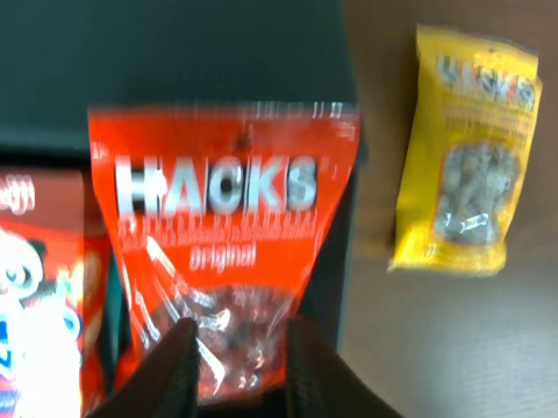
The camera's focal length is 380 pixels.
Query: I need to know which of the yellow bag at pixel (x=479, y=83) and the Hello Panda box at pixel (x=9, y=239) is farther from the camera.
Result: yellow bag
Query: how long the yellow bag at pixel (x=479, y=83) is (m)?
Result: 0.174
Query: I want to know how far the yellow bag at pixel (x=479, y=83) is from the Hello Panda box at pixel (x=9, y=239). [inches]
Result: 11.8
